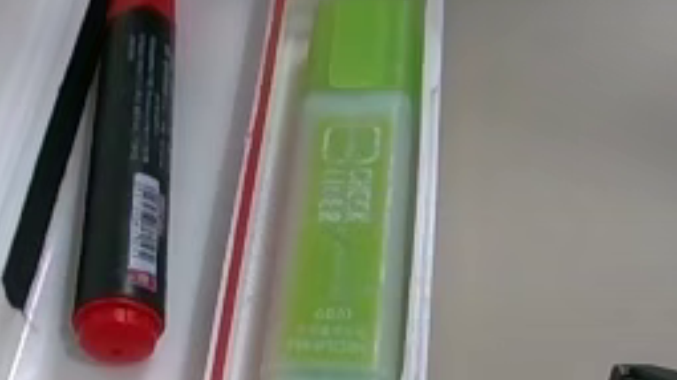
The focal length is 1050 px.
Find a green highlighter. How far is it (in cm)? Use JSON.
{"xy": [335, 338], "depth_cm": 19.8}
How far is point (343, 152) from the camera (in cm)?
22.5
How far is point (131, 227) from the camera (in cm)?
21.8
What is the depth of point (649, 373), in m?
0.100
